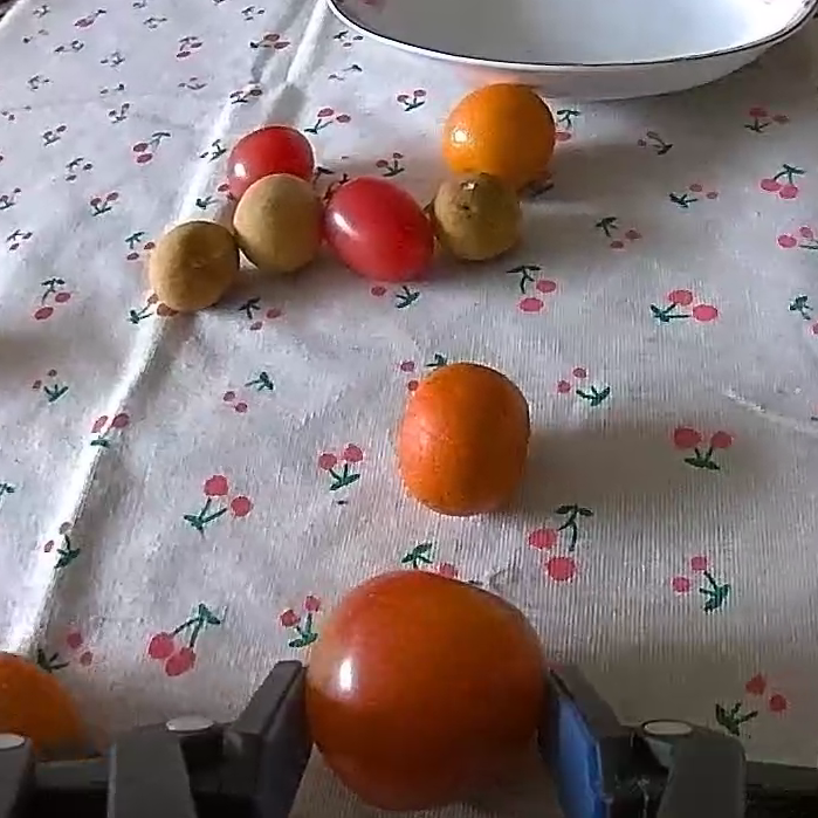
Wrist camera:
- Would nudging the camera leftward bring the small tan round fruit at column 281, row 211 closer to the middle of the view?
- Yes
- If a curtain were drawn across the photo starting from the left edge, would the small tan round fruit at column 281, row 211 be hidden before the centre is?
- Yes
